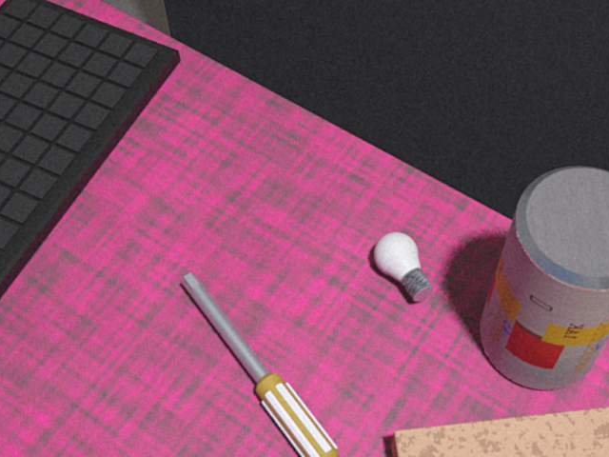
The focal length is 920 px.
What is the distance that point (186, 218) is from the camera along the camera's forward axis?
22.02 inches

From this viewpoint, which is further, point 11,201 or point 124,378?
point 11,201

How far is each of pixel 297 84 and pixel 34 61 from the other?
622 mm

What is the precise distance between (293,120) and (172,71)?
0.299ft

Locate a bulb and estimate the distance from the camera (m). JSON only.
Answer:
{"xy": [402, 264], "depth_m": 0.516}

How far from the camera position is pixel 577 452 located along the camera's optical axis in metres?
0.45

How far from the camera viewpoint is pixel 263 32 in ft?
3.81

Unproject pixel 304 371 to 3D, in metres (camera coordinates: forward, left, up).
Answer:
(0.505, 0.000, -0.078)

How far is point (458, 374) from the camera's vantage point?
0.50 meters

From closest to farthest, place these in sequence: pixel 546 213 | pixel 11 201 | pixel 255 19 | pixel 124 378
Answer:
pixel 546 213 → pixel 124 378 → pixel 11 201 → pixel 255 19

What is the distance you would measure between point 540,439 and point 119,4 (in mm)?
1229

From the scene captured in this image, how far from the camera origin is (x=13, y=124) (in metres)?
0.58

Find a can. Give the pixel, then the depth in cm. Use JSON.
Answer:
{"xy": [567, 274], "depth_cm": 39.7}

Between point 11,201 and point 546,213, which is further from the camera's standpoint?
point 11,201

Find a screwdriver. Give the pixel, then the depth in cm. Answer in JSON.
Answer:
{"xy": [266, 382], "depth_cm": 48.5}

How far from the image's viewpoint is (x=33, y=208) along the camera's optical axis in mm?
545

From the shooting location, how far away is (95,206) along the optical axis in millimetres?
565

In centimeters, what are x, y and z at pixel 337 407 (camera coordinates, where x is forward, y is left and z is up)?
(49.4, -1.8, -9.6)

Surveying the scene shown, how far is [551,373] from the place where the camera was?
0.47 meters

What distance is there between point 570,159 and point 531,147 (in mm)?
46
